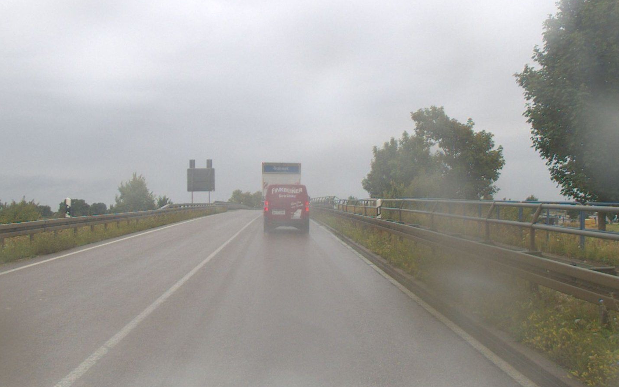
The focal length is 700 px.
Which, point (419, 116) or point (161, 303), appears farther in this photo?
point (419, 116)

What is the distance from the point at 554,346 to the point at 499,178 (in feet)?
109

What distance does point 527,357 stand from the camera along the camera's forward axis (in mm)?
6641

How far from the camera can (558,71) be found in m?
20.1

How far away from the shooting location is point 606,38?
19480mm

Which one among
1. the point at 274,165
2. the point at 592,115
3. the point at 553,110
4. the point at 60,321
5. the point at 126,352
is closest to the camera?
the point at 126,352

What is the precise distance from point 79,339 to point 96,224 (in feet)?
54.9

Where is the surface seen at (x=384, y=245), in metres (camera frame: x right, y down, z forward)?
(1.92, 1.29, 18.25)

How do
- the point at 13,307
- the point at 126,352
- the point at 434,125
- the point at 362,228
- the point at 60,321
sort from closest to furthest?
the point at 126,352, the point at 60,321, the point at 13,307, the point at 362,228, the point at 434,125

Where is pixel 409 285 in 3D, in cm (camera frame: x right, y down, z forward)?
(177, 156, 1252)

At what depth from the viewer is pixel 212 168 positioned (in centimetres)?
7655

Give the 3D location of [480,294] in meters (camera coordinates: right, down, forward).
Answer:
(2.12, 1.19, 8.77)

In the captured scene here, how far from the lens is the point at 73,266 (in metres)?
14.3

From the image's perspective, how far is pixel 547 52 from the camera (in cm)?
2073

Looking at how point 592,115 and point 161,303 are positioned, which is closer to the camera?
point 161,303

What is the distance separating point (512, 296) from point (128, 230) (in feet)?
68.4

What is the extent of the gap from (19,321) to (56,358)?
6.76 feet

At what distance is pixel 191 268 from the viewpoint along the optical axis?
46.3ft

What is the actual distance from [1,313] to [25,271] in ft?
15.1

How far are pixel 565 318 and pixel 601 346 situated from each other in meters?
1.07

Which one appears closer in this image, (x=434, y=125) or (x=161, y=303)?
(x=161, y=303)

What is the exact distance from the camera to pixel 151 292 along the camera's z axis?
10.7 meters

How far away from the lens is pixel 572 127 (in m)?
18.8
